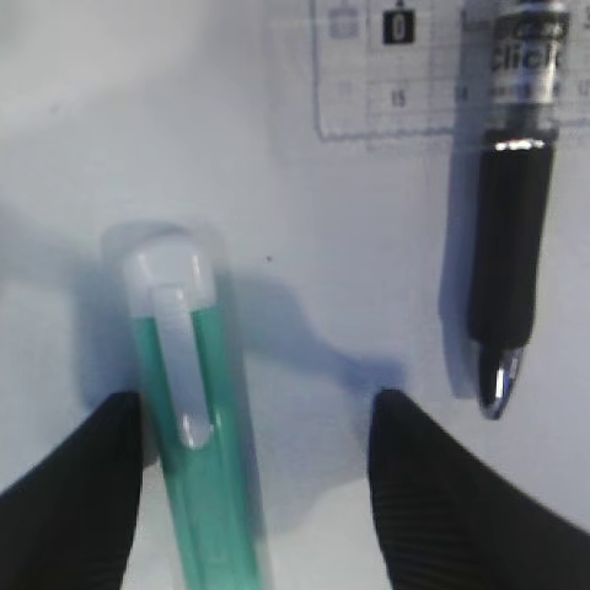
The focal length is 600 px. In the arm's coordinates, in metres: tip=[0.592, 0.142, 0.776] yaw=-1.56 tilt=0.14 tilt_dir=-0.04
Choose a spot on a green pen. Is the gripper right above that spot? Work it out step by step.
Green pen: at (202, 454)
Spot straight below the gripper: (254, 434)
Gap right in the image ≈ -0.010 m
Gap up in the image ≈ 0.000 m
Image right, in the arm's axes = (cos(yaw), sin(yaw)) = (cos(-1.56), sin(-1.56)) = (0.011, -1.000)
Image up, in the arm's axes = (-sin(yaw), cos(yaw)) = (1.000, 0.011)
Move = gap right · image right + gap up · image up = -0.010 · (0.011, -1.000) + 0.000 · (1.000, 0.011) = (0.000, 0.010) m
New position = tip + move = (0.592, 0.142) + (0.000, 0.010) = (0.592, 0.152) m
Distance to move = √(0.000² + 0.010²) = 0.010 m
Lined up (within 0.02 m)? 0.010 < 0.02, so yes
